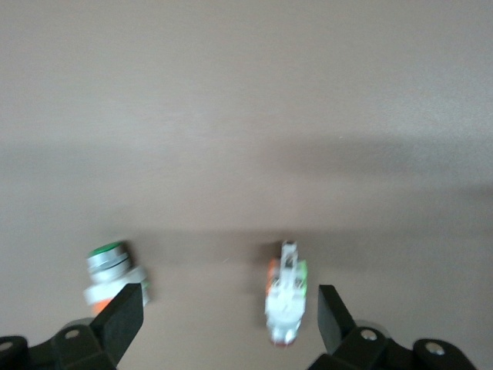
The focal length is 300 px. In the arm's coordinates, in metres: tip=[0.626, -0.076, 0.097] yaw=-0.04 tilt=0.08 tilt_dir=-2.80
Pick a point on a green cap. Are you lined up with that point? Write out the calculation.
Green cap: pixel (105, 249)
Going straight down, the gripper lands at: (245, 243)
Offset right in the image ≈ -0.123 m
Offset up in the image ≈ -0.001 m
Image right, in the arm's axes = (cos(yaw), sin(yaw)) = (cos(-0.04), sin(-0.04)) = (0.999, -0.040)
Image up, in the arm's axes = (-sin(yaw), cos(yaw)) = (0.040, 0.999)
Move = offset right · image right + offset up · image up = -0.123 · (0.999, -0.040) + (-0.001) · (0.040, 0.999) = (-0.123, 0.004) m
Target = tip + move = (0.626, -0.076) + (-0.123, 0.004) = (0.503, -0.072) m
Length of the move = √((-0.123)² + 0.004²) = 0.123 m
Lined up (within 0.02 m)? 0.123 ≥ 0.02, so no
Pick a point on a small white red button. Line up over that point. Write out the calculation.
Small white red button: pixel (284, 297)
Going straight down, the gripper lands at: (245, 243)
Offset right in the image ≈ 0.033 m
Offset up in the image ≈ -0.034 m
Image right, in the arm's axes = (cos(yaw), sin(yaw)) = (cos(-0.04), sin(-0.04)) = (0.999, -0.040)
Image up, in the arm's axes = (-sin(yaw), cos(yaw)) = (0.040, 0.999)
Move = offset right · image right + offset up · image up = 0.033 · (0.999, -0.040) + (-0.034) · (0.040, 0.999) = (0.032, -0.035) m
Target = tip + move = (0.626, -0.076) + (0.032, -0.035) = (0.658, -0.111) m
Length of the move = √(0.032² + (-0.035)²) = 0.047 m
Already lined up (within 0.02 m)? 0.047 ≥ 0.02, so no
